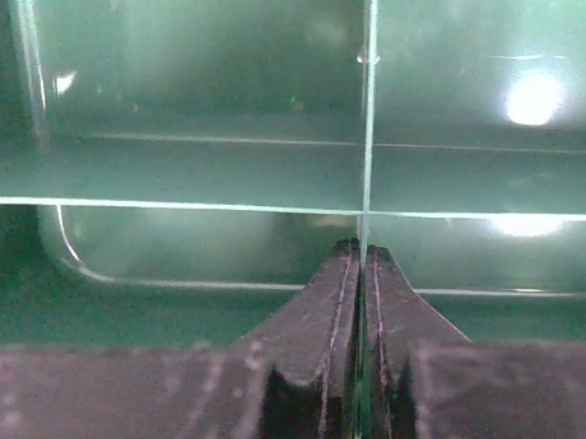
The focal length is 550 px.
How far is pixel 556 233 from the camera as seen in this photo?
195 millimetres

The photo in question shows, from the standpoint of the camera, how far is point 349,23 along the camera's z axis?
180 millimetres

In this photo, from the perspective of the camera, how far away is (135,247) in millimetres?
214

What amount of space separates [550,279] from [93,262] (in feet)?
0.566

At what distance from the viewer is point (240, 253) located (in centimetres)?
21.1

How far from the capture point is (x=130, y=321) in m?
0.192

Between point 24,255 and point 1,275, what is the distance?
0.014 meters

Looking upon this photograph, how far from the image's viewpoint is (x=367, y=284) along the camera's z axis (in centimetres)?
11.5

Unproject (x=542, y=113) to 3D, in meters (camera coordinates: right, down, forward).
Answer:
(0.088, -0.037, 0.183)

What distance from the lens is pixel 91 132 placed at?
20.2 cm

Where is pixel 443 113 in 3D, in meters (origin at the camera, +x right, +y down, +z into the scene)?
(0.053, -0.037, 0.187)

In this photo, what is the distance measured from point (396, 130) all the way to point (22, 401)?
16.9 centimetres

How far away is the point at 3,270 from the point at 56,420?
17.7cm

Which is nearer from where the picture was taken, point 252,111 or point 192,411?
point 192,411

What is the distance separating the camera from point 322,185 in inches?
5.93

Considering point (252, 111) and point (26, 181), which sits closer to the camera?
point (26, 181)

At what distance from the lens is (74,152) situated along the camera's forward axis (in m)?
0.180

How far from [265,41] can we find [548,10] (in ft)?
0.314

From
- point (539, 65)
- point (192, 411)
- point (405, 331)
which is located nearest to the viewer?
point (192, 411)

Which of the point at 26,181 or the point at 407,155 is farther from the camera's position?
the point at 407,155

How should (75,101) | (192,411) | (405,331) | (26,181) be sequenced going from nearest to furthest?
(192,411)
(405,331)
(26,181)
(75,101)

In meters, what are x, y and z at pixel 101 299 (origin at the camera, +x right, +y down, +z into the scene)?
(-0.065, 0.028, 0.204)
